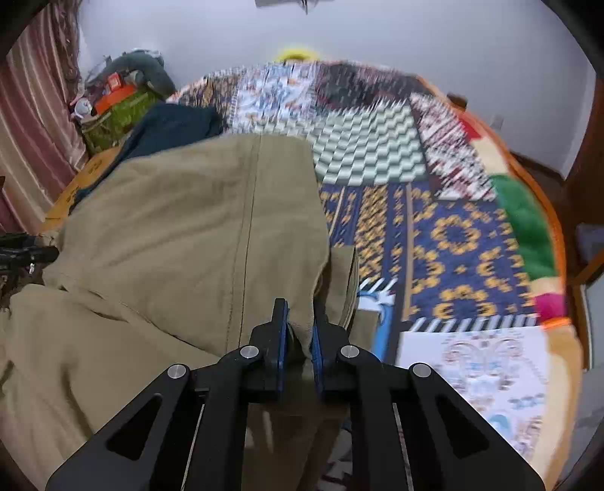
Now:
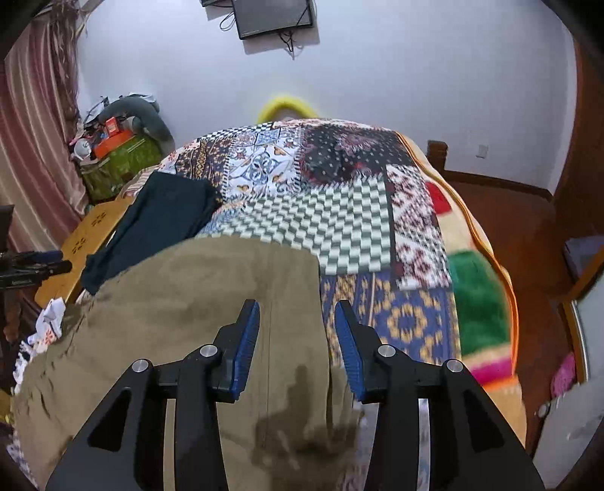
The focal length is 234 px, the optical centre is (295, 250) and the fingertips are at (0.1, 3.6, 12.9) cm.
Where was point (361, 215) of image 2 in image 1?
[385, 134]
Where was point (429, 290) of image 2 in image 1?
[475, 201]
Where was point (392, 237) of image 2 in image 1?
[423, 153]
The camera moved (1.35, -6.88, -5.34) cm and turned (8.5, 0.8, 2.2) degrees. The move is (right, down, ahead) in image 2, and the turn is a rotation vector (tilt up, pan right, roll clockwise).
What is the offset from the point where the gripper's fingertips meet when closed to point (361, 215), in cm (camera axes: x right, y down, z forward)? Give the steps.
Match in image 1: (385, 134)
Lens distortion: too large to triangulate
Depth ≈ 35.7 cm
Right of the camera ≈ 10.4 cm
Down from the camera ≈ -5.5 cm
From the fingertips = (right, down, depth) − fingertips = (10.4, -5.5, 35.7) − (0.1, 3.6, 12.9) = (10.3, -9.1, 22.8) cm
Between the fingers? no
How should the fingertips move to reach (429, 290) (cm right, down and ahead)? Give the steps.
Match in image 1: (475, 201)
Lens distortion: too large to triangulate
Depth ≈ 22.7 cm
Right of the camera ≈ 15.0 cm
Down from the camera ≈ 4.4 cm
From the fingertips = (right, down, depth) − fingertips = (15.0, 4.4, 22.7) − (0.1, 3.6, 12.9) = (14.9, 0.8, 9.8) cm
Between the fingers? no
